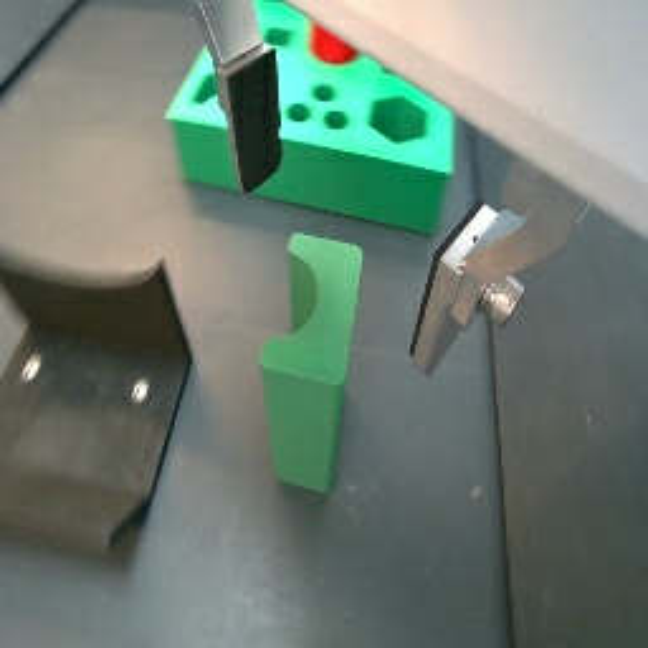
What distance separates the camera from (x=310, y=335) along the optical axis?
0.166 meters

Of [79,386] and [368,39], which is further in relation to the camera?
[79,386]

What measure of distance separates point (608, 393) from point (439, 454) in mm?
95

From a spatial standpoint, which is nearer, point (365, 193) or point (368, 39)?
point (368, 39)

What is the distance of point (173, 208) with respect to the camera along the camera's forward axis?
0.343m

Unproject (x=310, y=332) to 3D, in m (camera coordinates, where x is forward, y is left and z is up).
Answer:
(0.166, 0.003, -0.003)

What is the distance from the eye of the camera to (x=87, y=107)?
1.336ft

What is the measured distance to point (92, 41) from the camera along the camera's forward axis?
0.467 metres

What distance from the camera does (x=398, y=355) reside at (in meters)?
0.282

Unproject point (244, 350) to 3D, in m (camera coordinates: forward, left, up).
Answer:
(0.280, 0.051, -0.014)

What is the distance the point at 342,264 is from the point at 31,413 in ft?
0.697

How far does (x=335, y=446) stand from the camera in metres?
0.198

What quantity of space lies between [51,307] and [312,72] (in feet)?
0.831

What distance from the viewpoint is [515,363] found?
0.846 feet

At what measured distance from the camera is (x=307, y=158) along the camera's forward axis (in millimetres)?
316

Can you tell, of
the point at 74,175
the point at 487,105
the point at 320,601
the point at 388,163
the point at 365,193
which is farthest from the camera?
the point at 74,175

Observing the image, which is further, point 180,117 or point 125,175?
point 125,175

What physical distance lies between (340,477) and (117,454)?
0.135 m

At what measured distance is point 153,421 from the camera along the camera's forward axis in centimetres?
24.8

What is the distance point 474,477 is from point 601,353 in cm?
8.9

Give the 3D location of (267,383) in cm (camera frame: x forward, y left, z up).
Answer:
(16.7, 2.1, -1.9)

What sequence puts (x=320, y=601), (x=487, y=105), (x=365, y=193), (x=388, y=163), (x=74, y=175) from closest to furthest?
(x=487, y=105)
(x=320, y=601)
(x=388, y=163)
(x=365, y=193)
(x=74, y=175)

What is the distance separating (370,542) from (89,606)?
153 mm
